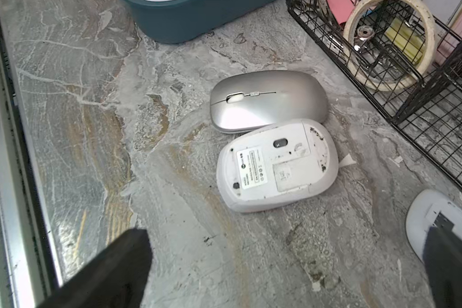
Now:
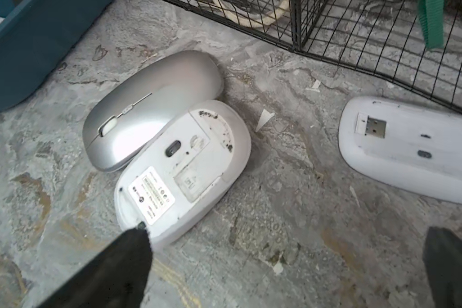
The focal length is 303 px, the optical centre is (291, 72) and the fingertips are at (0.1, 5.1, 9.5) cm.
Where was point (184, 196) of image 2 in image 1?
[275, 183]
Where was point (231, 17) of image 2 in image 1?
[351, 68]
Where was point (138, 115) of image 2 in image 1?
[260, 102]
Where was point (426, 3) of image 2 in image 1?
out of view
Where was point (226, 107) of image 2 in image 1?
[329, 136]
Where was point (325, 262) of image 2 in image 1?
[356, 307]
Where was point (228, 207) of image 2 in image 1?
[294, 212]
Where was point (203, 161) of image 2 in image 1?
[299, 166]
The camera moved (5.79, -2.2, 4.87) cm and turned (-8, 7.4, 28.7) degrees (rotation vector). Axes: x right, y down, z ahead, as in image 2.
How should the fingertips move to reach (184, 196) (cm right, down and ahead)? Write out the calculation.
Match in image 1: (275, 183)
Lens distortion: small
With the camera's turn undone = (275, 183) rotated by (8, -7.4, -28.7) degrees = (282, 143)
Parallax in x = 282 - 184 = 98 px
Pixels from centre = 282 - 291 = -9 px
Depth = (focal length * move right - pixels from centre * move ahead) / parallax = (303 * 5.79 - (-9) * 4.87) / 98 = (1754.37 - (-43.83)) / 98 = 1798.2 / 98 = 18.3 cm
Right of the camera ≈ -6.5 cm
Down from the camera ≈ 7.0 cm
Offset = (right, down, depth) - fingertips = (-6.5, 7.0, 18.3) - (0.1, 5.1, 9.5) = (-6.6, 1.9, 8.8) cm
If I closed now, would that point be between the fingertips? no
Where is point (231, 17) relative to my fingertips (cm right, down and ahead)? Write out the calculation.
Match in image 1: (351, 68)
Lens distortion: small
With the camera's turn undone = (351, 68) rotated by (8, -7.4, -28.7) degrees = (294, 8)
Parallax in x = 294 - 231 = 63 px
Pixels from centre = 294 - 291 = 3 px
Depth = (focal length * move right - pixels from centre * move ahead) / parallax = (303 * 5.79 - 3 * 4.87) / 63 = (1754.37 - 14.61) / 63 = 1739.76 / 63 = 27.6 cm
Right of the camera ≈ -5.4 cm
Down from the camera ≈ -4.6 cm
Offset = (right, down, depth) - fingertips = (-5.4, -4.6, 27.6) - (0.1, 5.1, 9.5) = (-5.5, -9.7, 18.1) cm
If I closed now, would that point be between the fingertips? no
